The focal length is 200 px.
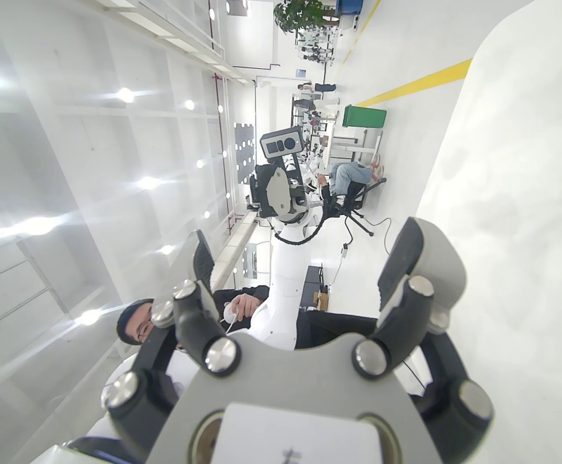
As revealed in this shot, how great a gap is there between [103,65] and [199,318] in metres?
5.757

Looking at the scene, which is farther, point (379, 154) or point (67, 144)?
point (67, 144)

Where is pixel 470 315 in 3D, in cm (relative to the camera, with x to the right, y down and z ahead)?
(25.0, 14.3, 28.4)

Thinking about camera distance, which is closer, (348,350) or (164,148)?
(348,350)

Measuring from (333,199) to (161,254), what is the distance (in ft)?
15.560

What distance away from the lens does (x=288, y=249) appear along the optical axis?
15.40 inches

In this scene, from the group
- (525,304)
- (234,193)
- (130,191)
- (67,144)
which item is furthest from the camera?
(234,193)

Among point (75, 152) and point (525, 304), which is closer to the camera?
point (525, 304)

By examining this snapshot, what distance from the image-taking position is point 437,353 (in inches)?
2.72

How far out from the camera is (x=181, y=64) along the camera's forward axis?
17.070 feet

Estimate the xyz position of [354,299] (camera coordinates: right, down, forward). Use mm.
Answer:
(816, 1187, 2827)

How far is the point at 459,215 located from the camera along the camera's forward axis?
1.065 feet

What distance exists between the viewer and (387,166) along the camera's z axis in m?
2.155

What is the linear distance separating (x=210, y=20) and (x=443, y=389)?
319.61 inches

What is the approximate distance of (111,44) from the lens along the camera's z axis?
12.151 ft

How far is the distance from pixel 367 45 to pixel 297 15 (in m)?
1.961

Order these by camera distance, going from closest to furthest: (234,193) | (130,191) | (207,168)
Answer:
1. (130,191)
2. (207,168)
3. (234,193)

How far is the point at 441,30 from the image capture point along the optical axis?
1.443 metres

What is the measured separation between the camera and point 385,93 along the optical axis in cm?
237.2

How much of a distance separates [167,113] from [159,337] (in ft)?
20.203

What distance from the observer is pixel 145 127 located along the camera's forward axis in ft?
14.387

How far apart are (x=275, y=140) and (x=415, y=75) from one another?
2.157m

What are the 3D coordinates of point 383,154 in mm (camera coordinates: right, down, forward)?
(1009, -742, 2296)
